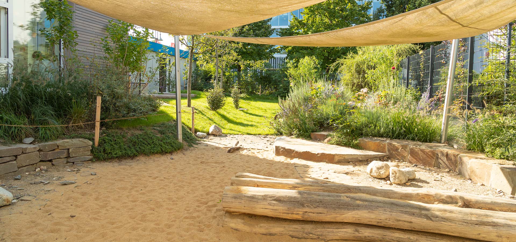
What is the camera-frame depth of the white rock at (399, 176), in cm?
377.9
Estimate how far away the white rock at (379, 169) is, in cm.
403.1
